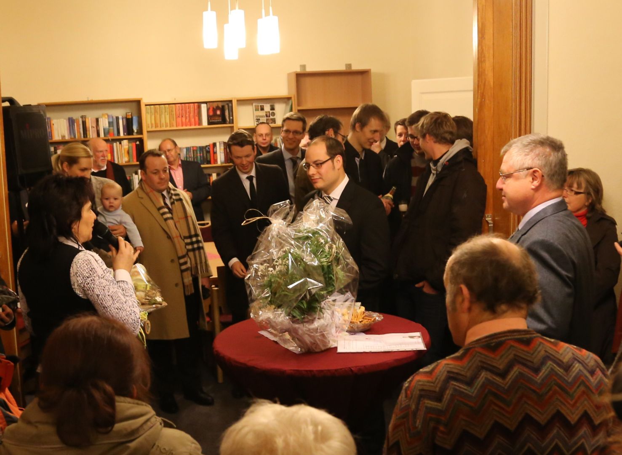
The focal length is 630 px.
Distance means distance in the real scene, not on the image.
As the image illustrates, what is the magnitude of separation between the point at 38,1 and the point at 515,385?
26.5 feet

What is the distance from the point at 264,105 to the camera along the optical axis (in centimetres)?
825

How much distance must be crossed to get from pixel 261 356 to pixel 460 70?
552 cm

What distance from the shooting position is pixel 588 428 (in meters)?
1.47

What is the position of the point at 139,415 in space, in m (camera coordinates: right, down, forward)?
(-0.40, 0.44, 1.48)

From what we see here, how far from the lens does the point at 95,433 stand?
1.42 m

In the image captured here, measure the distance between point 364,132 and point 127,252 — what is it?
2289 millimetres

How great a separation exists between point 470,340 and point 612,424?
637 millimetres

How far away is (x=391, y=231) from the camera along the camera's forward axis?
14.8 ft

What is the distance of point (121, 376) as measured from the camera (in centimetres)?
149

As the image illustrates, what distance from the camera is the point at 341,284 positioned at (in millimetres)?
2525

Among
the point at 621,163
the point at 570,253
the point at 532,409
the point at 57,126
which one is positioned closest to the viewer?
the point at 532,409

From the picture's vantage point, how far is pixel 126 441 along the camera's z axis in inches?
57.2

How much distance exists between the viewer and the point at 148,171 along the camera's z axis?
4.03 metres

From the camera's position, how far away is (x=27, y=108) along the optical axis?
151 inches

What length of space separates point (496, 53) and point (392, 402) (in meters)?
2.22

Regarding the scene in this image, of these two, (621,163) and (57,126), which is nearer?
(621,163)

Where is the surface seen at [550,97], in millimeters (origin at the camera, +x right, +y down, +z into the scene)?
(1333, -722, 3523)

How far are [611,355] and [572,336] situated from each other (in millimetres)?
1461

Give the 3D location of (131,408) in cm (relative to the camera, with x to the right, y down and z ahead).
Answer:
(-42, 42, 147)

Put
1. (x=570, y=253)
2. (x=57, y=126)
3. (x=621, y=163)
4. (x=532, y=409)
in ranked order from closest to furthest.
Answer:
1. (x=532, y=409)
2. (x=570, y=253)
3. (x=621, y=163)
4. (x=57, y=126)

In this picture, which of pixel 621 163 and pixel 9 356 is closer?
pixel 9 356

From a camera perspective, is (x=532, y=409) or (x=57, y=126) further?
(x=57, y=126)
